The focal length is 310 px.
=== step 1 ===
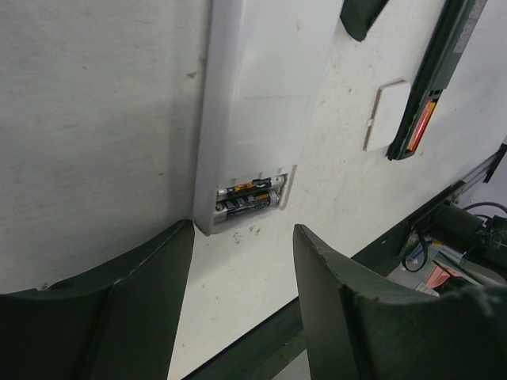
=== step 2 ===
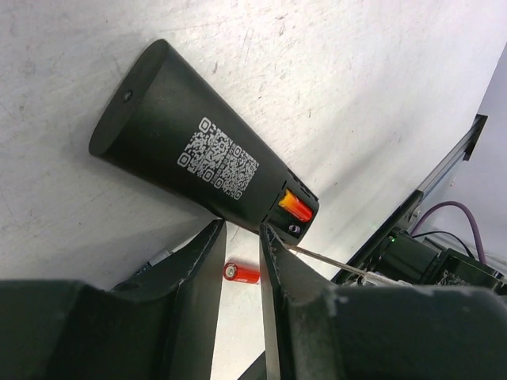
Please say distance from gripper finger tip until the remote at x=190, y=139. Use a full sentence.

Distance from the claw tips to the remote at x=190, y=139 is estimated at 6.0 centimetres.

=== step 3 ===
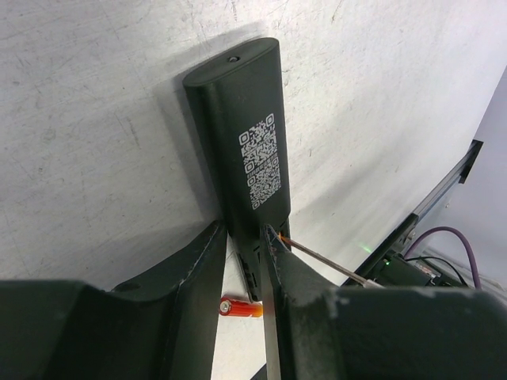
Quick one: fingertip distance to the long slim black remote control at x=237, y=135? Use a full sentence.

Right now, the long slim black remote control at x=237, y=135 is 5.4 centimetres from the gripper tips.

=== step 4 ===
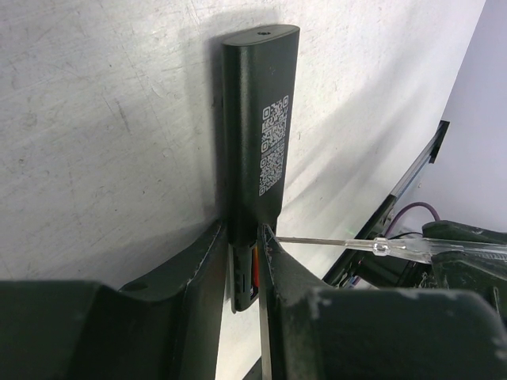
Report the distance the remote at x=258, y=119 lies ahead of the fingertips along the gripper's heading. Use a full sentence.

Looking down the gripper's axis, the fingertips are behind the remote at x=258, y=119 by 1.1 centimetres.

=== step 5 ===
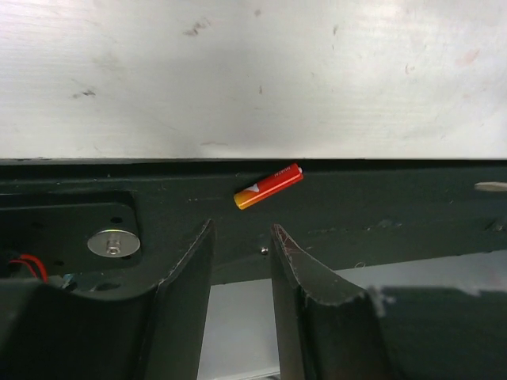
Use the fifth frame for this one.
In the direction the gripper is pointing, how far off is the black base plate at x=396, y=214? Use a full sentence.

The black base plate at x=396, y=214 lies ahead of the gripper tips, along the gripper axis, by 6.6 centimetres.

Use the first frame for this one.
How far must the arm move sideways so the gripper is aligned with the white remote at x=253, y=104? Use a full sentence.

Measured sideways from the fingers, the position of the white remote at x=253, y=104 is 0.5 centimetres to the right.

